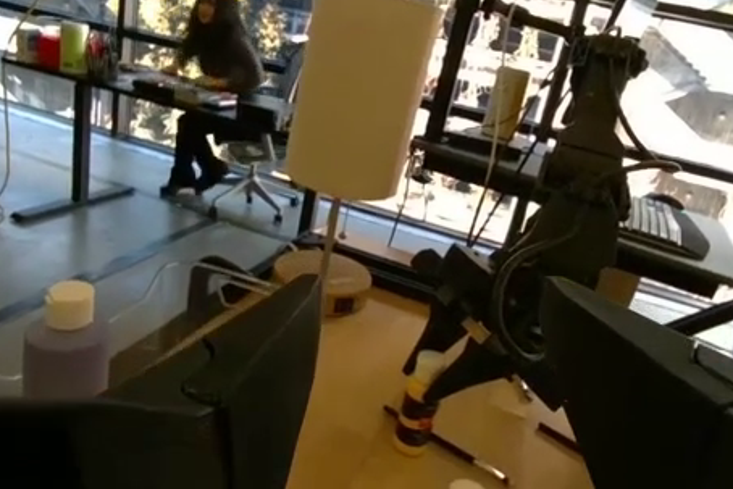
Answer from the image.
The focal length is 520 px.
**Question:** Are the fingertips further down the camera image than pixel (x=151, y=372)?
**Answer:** No.

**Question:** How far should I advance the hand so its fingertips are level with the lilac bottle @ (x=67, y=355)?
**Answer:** Roughly 173 mm.

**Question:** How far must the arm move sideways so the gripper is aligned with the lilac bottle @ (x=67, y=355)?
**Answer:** 206 mm to the left.

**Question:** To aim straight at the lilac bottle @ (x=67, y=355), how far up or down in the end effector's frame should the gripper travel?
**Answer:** Go 141 mm down.

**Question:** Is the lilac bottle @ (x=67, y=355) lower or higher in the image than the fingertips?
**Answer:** The lilac bottle @ (x=67, y=355) is lower in the image.

